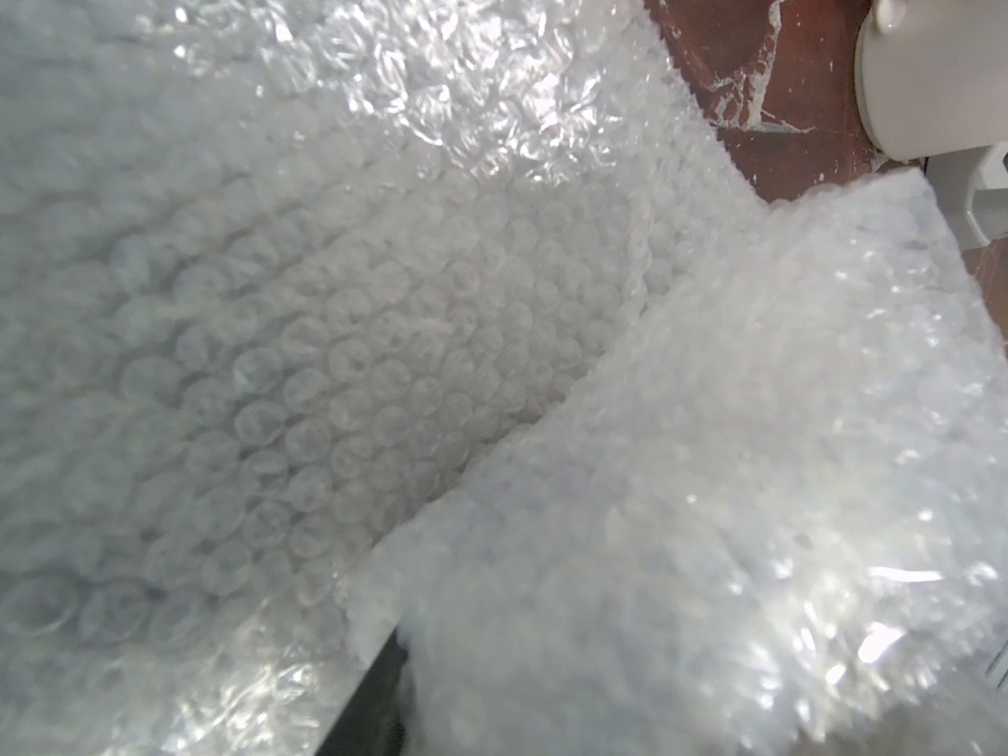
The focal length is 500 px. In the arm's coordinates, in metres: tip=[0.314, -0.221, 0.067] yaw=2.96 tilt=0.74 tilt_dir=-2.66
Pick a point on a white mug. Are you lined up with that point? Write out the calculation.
White mug: pixel (993, 34)
Where the gripper would land, going straight down: (422, 537)
Error right in the picture ≈ 0.231 m
Error up in the picture ≈ 0.167 m
Picture right, in the arm's axes = (cos(yaw), sin(yaw)) = (cos(2.96), sin(2.96)) = (-0.984, 0.181)
Picture up, in the arm's axes = (-sin(yaw), cos(yaw)) = (-0.181, -0.984)
Move = error right × picture right + error up × picture up = 0.231 × (-0.984, 0.181) + 0.167 × (-0.181, -0.984) = (-0.258, -0.123) m
Goal = tip + move = (0.314, -0.221) + (-0.258, -0.123) = (0.056, -0.344) m
Length of the move = √((-0.258)² + (-0.123)²) = 0.286 m
Lined up (within 0.02 m)? 0.286 ≥ 0.02, so no
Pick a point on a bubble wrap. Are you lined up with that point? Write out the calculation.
Bubble wrap: pixel (264, 180)
Where the gripper would land, going straight down: (422, 537)
Error right in the picture ≈ -0.038 m
Error up in the picture ≈ 0.083 m
Picture right, in the arm's axes = (cos(yaw), sin(yaw)) = (cos(2.96), sin(2.96)) = (-0.984, 0.181)
Picture up, in the arm's axes = (-sin(yaw), cos(yaw)) = (-0.181, -0.984)
Move = error right × picture right + error up × picture up = -0.038 × (-0.984, 0.181) + 0.083 × (-0.181, -0.984) = (0.022, -0.089) m
Goal = tip + move = (0.314, -0.221) + (0.022, -0.089) = (0.336, -0.310) m
Length of the move = √(0.022² + (-0.089)²) = 0.092 m
Lined up (within 0.02 m)? 0.092 ≥ 0.02, so no
